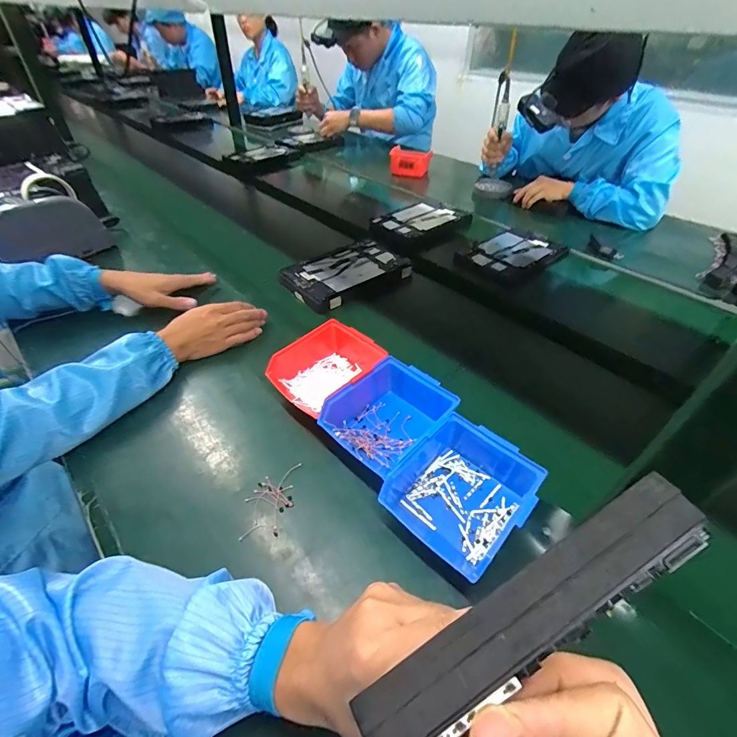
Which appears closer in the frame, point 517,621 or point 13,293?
point 517,621

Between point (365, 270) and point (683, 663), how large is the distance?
72.3cm

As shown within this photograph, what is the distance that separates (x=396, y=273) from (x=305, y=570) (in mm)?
599

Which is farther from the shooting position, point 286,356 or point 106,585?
point 286,356

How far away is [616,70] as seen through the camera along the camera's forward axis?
2.677 feet

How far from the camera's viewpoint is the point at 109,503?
0.443m

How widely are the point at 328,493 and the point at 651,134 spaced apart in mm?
1135

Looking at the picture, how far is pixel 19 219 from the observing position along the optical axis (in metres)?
0.760

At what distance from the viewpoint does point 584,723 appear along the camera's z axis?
13.0cm

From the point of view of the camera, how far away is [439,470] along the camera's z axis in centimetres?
46.7

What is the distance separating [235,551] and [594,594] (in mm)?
362

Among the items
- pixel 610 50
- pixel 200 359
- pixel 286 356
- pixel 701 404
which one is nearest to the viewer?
pixel 701 404

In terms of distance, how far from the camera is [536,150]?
117.3cm

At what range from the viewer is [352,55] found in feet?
4.772

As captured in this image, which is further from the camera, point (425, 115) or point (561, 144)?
point (425, 115)

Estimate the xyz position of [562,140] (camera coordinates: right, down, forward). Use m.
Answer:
(0.551, -0.646, 1.086)

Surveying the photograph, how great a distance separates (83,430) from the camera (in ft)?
1.567

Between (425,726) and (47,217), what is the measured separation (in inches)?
41.06

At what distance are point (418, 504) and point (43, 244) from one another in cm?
94.3

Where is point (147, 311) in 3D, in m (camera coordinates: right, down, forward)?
(-0.405, -0.104, 0.701)

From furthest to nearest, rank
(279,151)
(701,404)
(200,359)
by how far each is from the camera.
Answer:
(279,151) > (200,359) > (701,404)

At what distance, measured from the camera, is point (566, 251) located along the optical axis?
89.5 cm

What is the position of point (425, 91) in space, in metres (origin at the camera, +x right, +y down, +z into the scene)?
(0.212, -1.037, 1.434)
